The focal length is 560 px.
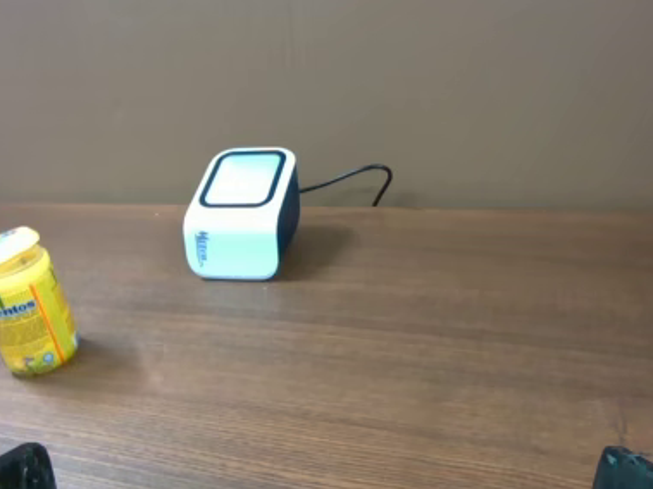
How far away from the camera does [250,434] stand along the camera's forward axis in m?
0.34

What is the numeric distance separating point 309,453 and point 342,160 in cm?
38.7

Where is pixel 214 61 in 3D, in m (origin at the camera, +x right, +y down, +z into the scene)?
(-0.123, -0.202, 0.624)

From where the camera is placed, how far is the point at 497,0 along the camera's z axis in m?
0.53

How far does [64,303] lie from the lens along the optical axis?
0.42m

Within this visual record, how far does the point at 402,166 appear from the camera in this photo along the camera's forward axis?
62.5cm

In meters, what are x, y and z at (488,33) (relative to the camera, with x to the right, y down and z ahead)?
(0.155, -0.201, 0.541)

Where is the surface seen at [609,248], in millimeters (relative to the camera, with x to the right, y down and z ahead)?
(257, 4, 507)

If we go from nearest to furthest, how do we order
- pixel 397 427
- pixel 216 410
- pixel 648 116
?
pixel 397 427, pixel 216 410, pixel 648 116

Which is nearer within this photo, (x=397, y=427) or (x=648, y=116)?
(x=397, y=427)

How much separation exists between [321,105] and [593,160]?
289mm

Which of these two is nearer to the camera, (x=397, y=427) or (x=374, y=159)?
(x=397, y=427)

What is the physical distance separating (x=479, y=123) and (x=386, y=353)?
29.7cm

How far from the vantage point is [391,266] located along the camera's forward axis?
0.52m

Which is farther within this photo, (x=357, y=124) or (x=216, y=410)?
(x=357, y=124)

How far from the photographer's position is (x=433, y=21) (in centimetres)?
54.9

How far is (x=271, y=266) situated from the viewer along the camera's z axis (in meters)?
0.50

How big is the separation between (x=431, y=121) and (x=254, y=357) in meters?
0.33

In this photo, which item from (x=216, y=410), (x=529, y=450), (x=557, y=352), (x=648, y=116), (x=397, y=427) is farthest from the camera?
(x=648, y=116)

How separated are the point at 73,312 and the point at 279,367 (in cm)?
21.8

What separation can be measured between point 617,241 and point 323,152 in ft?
1.04

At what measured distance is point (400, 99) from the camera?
59.2cm

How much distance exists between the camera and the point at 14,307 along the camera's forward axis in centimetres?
38.7
